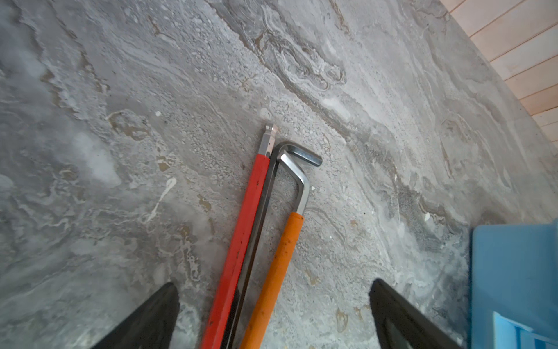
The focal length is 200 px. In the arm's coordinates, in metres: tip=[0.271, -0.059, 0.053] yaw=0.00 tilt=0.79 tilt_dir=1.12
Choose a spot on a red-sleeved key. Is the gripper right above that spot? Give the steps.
Red-sleeved key: at (241, 236)
Going straight down, the gripper lands at: (247, 275)
Error right in the picture ≈ -0.006 m
Error up in the picture ≈ 0.024 m
Picture right, in the arm's axes = (cos(yaw), sin(yaw)) = (cos(0.00), sin(0.00)) = (1.000, 0.000)
Picture up, in the arm's axes = (-sin(yaw), cos(yaw)) = (0.000, 1.000)
Move = error right · picture right + error up · picture up = -0.006 · (1.000, 0.000) + 0.024 · (0.000, 1.000) = (-0.006, 0.024) m
New position = tip + move = (0.271, -0.059) + (-0.006, 0.024) = (0.265, -0.035) m
Length of the move = √((-0.006)² + 0.024²) = 0.025 m
Lined up (within 0.02 m)? 0.025 ≥ 0.02, so no
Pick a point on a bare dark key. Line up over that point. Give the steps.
Bare dark key: at (301, 156)
Going straight down, the gripper lands at: (247, 275)
Error right in the picture ≈ 0.043 m
Error up in the picture ≈ 0.082 m
Picture right, in the arm's axes = (cos(yaw), sin(yaw)) = (cos(0.00), sin(0.00)) = (1.000, 0.000)
Picture up, in the arm's axes = (-sin(yaw), cos(yaw)) = (0.000, 1.000)
Move = error right · picture right + error up · picture up = 0.043 · (1.000, 0.000) + 0.082 · (0.000, 1.000) = (0.043, 0.082) m
New position = tip + move = (0.271, -0.059) + (0.043, 0.082) = (0.314, 0.023) m
Length of the move = √(0.043² + 0.082²) = 0.093 m
Lined up before the move (within 0.02 m)? 0.093 ≥ 0.02, so no
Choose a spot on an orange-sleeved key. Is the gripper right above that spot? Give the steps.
Orange-sleeved key: at (282, 259)
Going straight down, the gripper lands at: (247, 275)
Error right in the picture ≈ 0.024 m
Error up in the picture ≈ 0.008 m
Picture right, in the arm's axes = (cos(yaw), sin(yaw)) = (cos(0.00), sin(0.00)) = (1.000, 0.000)
Picture up, in the arm's axes = (-sin(yaw), cos(yaw)) = (0.000, 1.000)
Move = error right · picture right + error up · picture up = 0.024 · (1.000, 0.000) + 0.008 · (0.000, 1.000) = (0.024, 0.008) m
New position = tip + move = (0.271, -0.059) + (0.024, 0.008) = (0.295, -0.051) m
Length of the move = √(0.024² + 0.008²) = 0.025 m
Lined up (within 0.02 m)? 0.025 ≥ 0.02, so no
